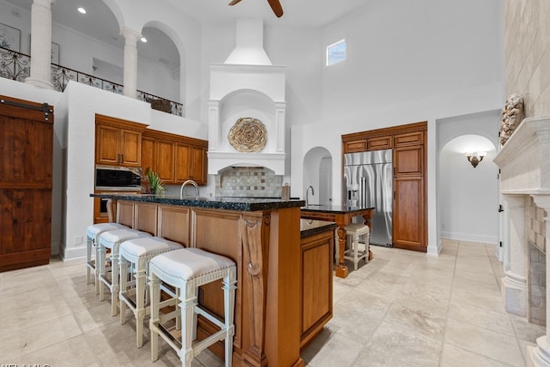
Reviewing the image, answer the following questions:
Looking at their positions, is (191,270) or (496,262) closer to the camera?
(191,270)

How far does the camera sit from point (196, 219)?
5.85ft

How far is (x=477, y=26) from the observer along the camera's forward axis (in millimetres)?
4177

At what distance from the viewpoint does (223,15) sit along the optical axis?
20.4 feet

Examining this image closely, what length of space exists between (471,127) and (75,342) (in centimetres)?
612

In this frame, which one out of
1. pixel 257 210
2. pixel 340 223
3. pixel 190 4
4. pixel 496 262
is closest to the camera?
pixel 257 210

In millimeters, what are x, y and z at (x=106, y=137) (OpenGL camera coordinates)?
(-2932, 802, -4100)

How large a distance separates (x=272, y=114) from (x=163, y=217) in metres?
4.17

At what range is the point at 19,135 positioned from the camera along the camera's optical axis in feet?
10.7

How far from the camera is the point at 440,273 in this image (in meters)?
3.13

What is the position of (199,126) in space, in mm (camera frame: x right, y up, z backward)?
(-1931, 1466, -6039)

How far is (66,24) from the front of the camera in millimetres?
6184

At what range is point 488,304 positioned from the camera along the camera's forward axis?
2.23 meters

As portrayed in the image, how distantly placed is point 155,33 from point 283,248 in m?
7.93

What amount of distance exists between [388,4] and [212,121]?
4815mm

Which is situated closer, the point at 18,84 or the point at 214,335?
the point at 214,335

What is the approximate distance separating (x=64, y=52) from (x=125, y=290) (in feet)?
24.6

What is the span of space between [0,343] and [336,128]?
18.3 feet

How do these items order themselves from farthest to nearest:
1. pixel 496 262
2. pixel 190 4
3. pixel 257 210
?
pixel 190 4
pixel 496 262
pixel 257 210

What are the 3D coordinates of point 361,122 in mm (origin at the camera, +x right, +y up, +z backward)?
(1872, 1300, -5001)

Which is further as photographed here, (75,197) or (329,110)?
(329,110)

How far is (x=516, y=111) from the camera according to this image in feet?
5.88

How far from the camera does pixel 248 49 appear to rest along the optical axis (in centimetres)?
600
